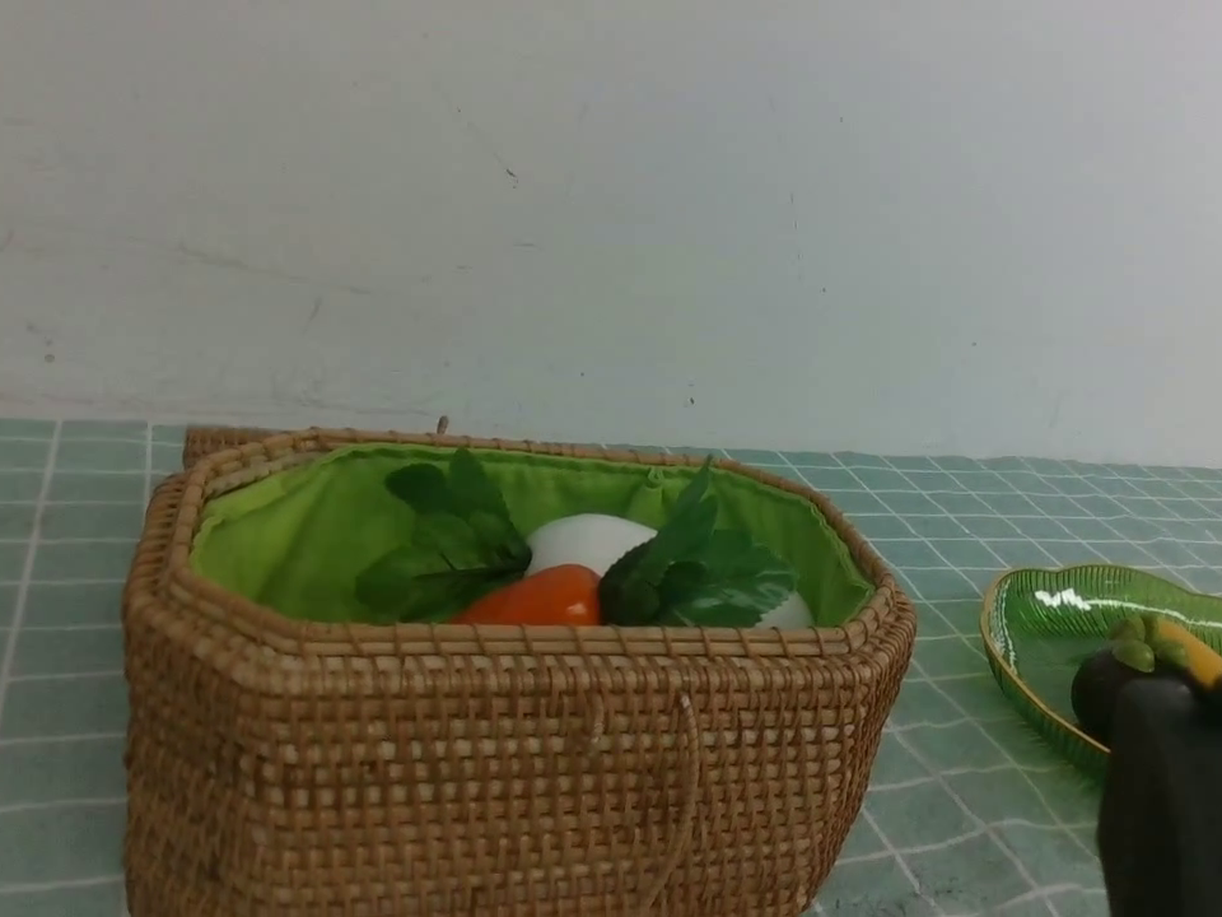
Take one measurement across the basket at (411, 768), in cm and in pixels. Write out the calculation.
Physical size ≈ 26.3 cm
Edge pixels: (126, 673), (904, 673)
Size in pixels = 904 - 126 = 778 px
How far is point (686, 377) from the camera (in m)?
0.873
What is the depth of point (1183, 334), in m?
1.060
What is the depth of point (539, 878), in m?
0.380
